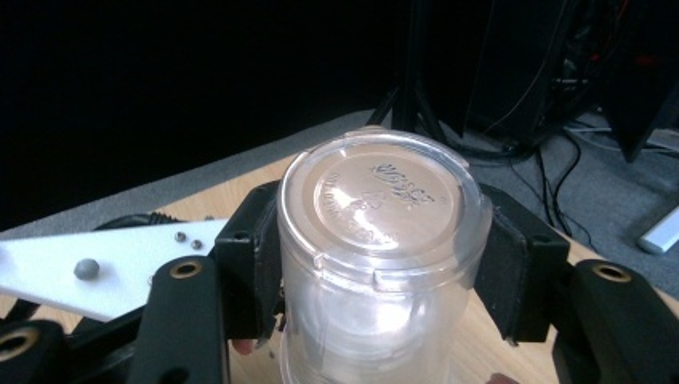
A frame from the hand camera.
Q1. Estimate the distance from the camera to pixel <61, 181>. I need it in millimetres. A rough figure will do. Format: JSON
A1. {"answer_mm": 1066}

Q2. Can you estimate how far the upturned top cup near <377, 240> is from pixel <405, 103>? I need it in millimetres. A rough figure will do. Format: JSON
A2. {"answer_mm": 1451}

Q3. Please estimate how far pixel <470, 242> lies from pixel <572, 128>. I need it in millimetres. A rough figure will do. Format: JSON
A3. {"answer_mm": 1943}

Q4. How far is it from pixel <53, 252> over to pixel <61, 181>? I need it in millimetres. A rough figure will do. Format: JSON
A4. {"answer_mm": 1221}

Q5. How far off is the upturned top cup near <377, 240> from whoever took this picture? I need it in millimetres. A rough figure will do. Format: JSON
A5. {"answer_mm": 78}

